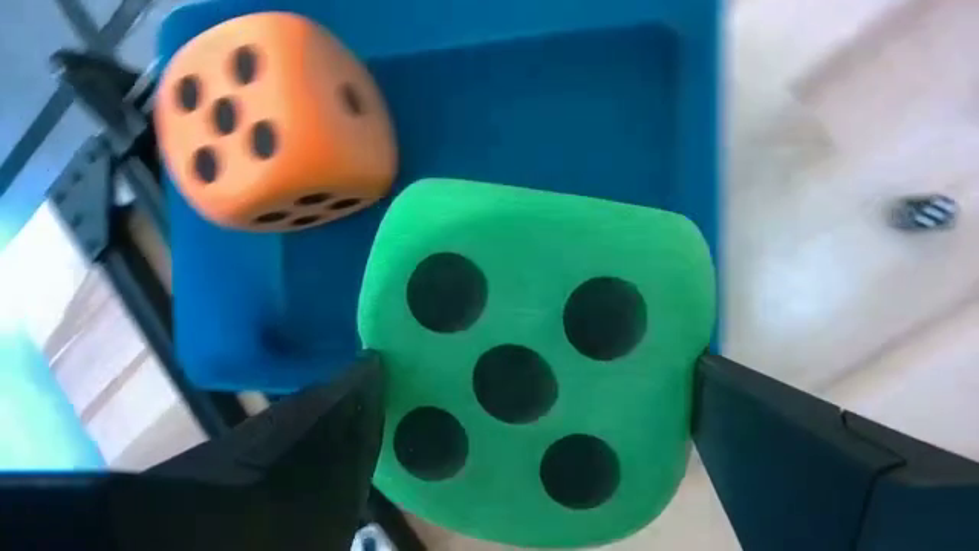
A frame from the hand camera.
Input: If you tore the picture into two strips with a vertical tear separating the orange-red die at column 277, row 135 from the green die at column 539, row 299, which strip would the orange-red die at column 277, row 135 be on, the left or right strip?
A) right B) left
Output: B)
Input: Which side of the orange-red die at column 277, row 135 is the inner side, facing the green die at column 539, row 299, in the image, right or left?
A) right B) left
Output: A)
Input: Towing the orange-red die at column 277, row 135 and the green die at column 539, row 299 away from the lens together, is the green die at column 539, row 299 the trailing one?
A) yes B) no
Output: A)
